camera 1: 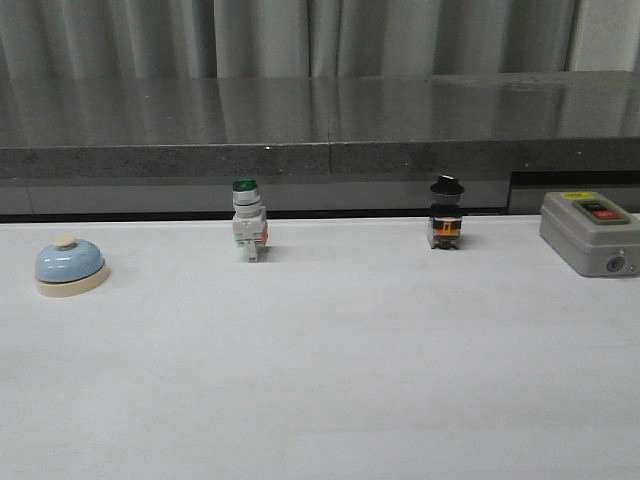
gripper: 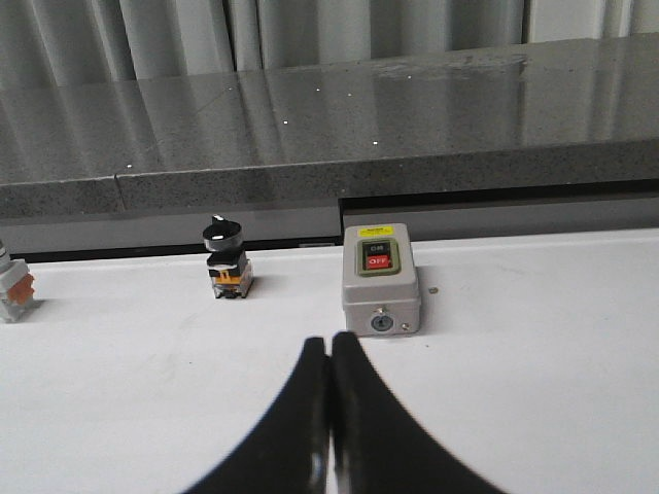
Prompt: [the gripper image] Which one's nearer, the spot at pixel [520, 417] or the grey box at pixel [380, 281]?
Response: the spot at pixel [520, 417]

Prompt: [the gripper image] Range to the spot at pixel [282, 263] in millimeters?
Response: 514 mm

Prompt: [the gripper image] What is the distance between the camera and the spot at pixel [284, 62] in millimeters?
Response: 1073 mm

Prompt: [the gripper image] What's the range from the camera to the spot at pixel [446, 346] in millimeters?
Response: 373 mm

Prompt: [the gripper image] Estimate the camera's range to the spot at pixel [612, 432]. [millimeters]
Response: 292 mm

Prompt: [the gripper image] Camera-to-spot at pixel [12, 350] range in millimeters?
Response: 431 mm

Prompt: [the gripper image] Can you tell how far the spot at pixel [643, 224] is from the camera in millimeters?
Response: 493 mm

